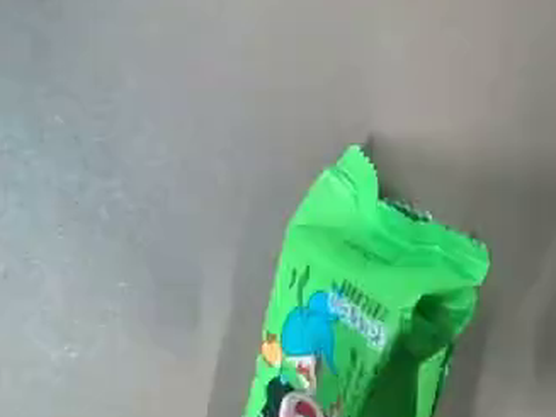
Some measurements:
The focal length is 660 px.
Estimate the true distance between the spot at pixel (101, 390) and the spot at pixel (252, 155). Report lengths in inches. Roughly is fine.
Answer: 4 in
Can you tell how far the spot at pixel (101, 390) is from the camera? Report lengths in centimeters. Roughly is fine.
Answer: 21 cm
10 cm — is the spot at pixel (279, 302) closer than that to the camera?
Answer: No
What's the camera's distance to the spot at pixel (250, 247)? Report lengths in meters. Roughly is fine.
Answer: 0.19 m
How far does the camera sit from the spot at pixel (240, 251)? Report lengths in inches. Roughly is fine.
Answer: 8 in
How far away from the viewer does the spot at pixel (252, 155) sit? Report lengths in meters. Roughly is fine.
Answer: 0.19 m
